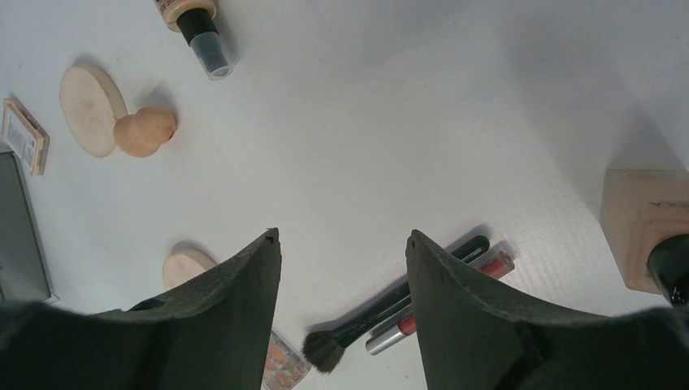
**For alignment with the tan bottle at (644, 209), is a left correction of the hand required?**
no

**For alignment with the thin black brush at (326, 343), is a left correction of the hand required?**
yes

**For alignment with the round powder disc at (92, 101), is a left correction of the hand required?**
yes

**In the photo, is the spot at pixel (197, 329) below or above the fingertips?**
below

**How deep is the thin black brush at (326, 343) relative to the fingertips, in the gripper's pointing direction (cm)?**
0.6

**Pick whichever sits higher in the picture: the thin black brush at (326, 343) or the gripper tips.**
the gripper tips

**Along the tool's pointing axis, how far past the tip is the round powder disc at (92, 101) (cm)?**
20.1

